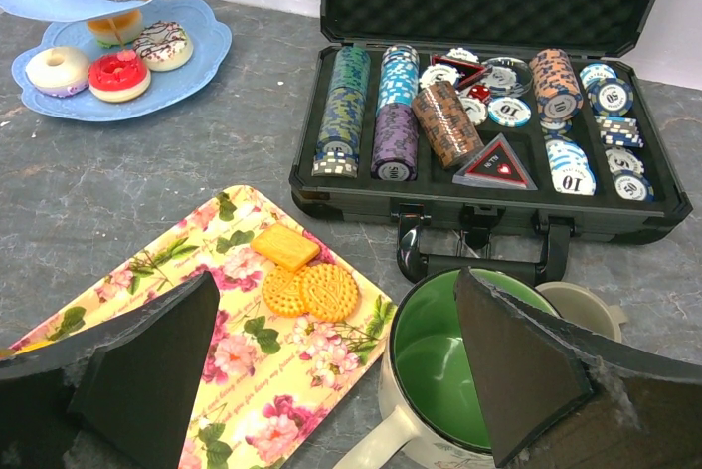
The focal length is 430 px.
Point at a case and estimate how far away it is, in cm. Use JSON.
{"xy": [589, 23], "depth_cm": 44.6}
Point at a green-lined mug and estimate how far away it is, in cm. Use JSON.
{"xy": [431, 426], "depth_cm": 20.9}
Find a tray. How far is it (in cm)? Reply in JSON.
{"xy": [305, 356], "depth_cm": 33.3}
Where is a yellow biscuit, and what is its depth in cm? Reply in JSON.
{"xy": [278, 244], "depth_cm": 37.2}
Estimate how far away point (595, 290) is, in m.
0.363
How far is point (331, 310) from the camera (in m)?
0.336
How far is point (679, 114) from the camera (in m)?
0.482
